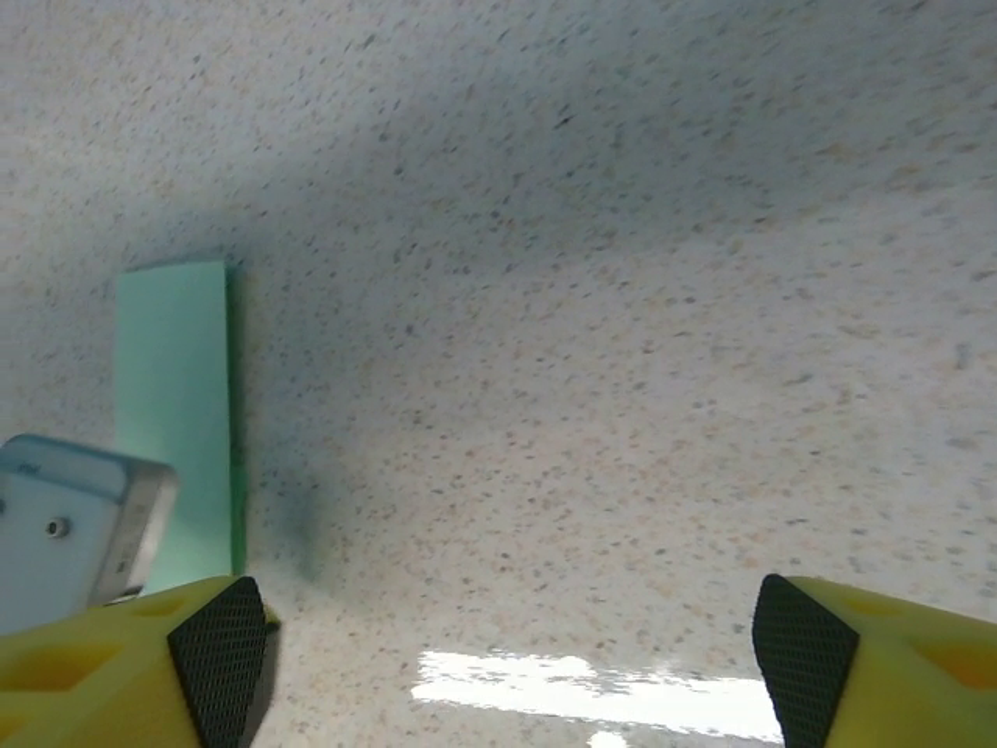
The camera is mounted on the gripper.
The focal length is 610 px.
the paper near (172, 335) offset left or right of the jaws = left 176 mm
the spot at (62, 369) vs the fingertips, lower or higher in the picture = higher
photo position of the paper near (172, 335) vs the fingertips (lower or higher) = higher
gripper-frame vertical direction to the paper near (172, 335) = down
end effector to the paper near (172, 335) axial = 228 mm
